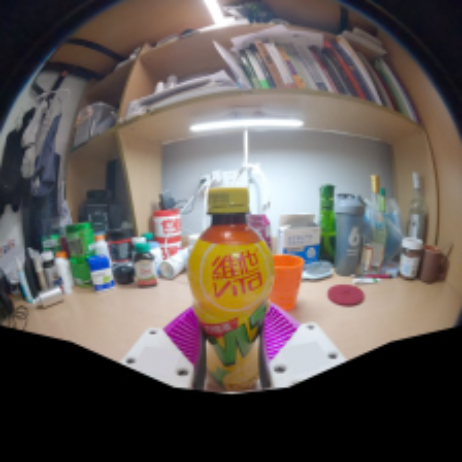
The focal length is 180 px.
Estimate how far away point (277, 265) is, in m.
0.358
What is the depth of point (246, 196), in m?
0.097
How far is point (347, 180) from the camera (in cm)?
64.7
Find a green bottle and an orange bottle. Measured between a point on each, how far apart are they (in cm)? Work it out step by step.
Green bottle: pixel (326, 192), depth ≈ 48.0 cm
Orange bottle: pixel (229, 267), depth ≈ 8.7 cm
Difference across the image ≈ 31.3 cm
Depth difference = 48.0 − 8.7 = 39.3 cm
Straight-line distance = √(difference across the image² + depth difference²) = √(31.3² + 39.3²) = 50.2 cm
